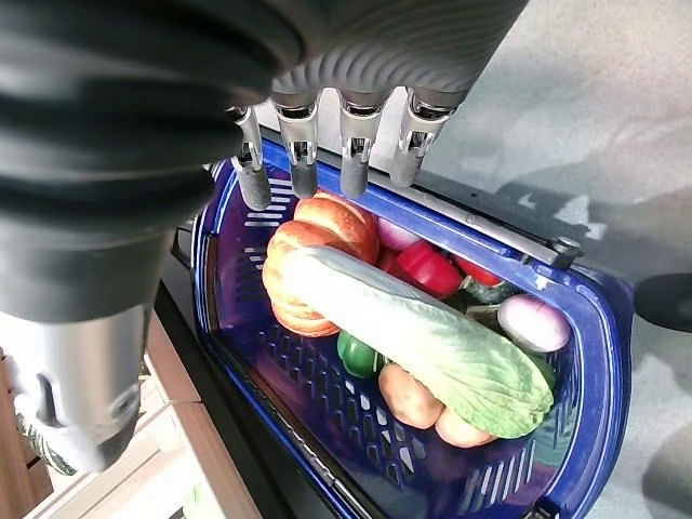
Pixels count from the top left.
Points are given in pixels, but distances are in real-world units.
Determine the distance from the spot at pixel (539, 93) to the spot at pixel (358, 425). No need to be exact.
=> The distance is about 59 cm.
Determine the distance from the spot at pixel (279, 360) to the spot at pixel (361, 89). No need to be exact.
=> The distance is about 46 cm.
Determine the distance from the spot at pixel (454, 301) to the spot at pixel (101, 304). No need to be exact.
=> The distance is about 44 cm.
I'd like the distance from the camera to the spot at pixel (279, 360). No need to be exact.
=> I'd say 51 cm.
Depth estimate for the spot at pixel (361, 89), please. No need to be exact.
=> Estimated at 9 cm.
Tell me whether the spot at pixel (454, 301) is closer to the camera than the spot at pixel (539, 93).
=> yes
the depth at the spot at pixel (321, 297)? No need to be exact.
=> About 38 cm.
